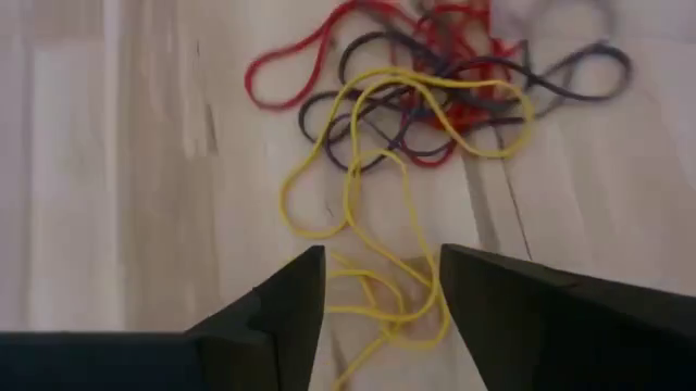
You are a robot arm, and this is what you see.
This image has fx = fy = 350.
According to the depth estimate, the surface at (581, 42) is 16.1 cm from the camera.
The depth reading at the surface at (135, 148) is 18.2 cm.
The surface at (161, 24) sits 19.2 cm from the camera.
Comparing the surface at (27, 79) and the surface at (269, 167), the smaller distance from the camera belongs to the surface at (269, 167).
